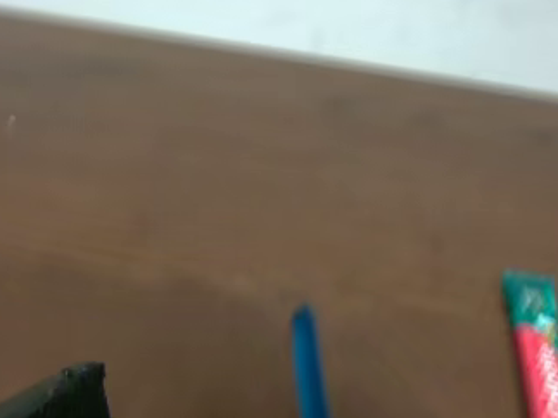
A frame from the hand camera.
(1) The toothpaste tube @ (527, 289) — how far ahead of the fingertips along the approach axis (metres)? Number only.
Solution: 0.209
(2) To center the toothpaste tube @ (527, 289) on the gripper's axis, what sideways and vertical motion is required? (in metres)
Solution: right by 0.099 / down by 0.132
